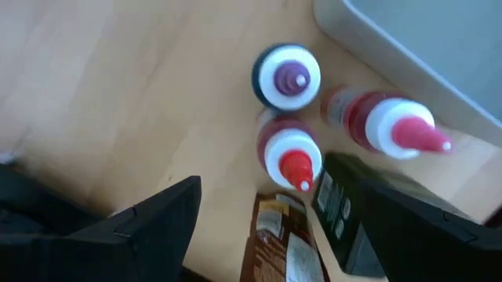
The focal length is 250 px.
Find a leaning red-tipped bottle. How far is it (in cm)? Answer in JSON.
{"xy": [384, 126], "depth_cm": 12.3}
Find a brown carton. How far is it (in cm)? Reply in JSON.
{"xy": [276, 243], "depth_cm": 17.8}
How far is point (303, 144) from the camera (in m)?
0.124
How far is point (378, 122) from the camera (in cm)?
12.5
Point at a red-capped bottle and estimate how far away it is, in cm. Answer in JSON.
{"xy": [289, 160], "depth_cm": 11.8}
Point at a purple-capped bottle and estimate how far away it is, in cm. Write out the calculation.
Pixel: (288, 75)
Opposite edges: (286, 44), (286, 110)
Apparent size = 110 - 44 = 66 px
Real size ≈ 3.0 cm
Distance from the camera = focal length · real size / apparent size = 250 · 3.0 / 66 = 11.4 cm
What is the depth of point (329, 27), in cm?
17.6
